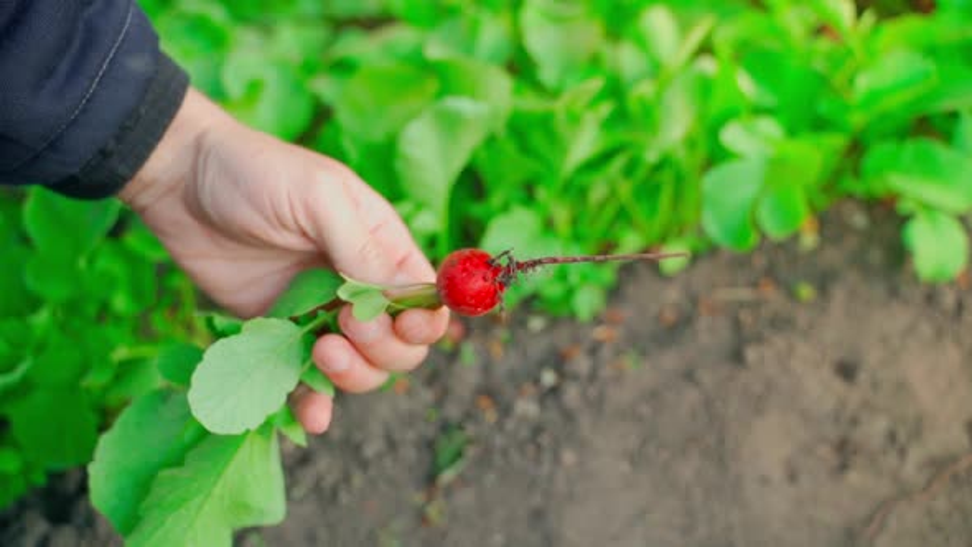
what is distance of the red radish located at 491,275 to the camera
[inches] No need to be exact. 20 inches.
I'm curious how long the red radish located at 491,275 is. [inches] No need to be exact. Estimated 4 inches.
